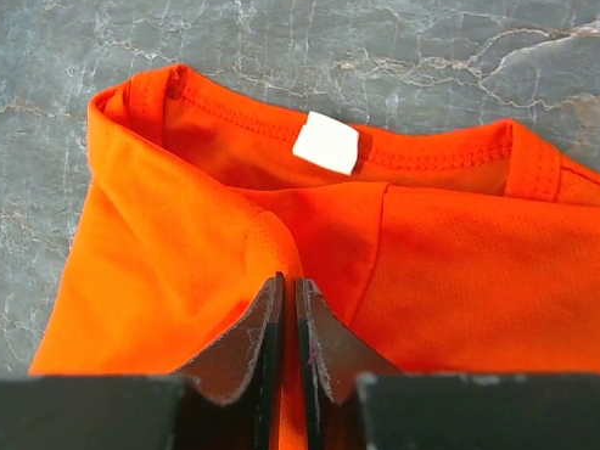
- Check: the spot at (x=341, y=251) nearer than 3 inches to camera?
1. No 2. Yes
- 1
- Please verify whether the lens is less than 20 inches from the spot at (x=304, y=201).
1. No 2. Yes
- 2
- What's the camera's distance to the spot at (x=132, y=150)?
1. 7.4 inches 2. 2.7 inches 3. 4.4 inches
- 1
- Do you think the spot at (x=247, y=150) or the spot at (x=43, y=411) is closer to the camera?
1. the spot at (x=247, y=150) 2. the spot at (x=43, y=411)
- 2
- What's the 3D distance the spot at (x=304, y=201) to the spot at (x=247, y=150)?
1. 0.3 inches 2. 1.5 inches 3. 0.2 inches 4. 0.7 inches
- 2
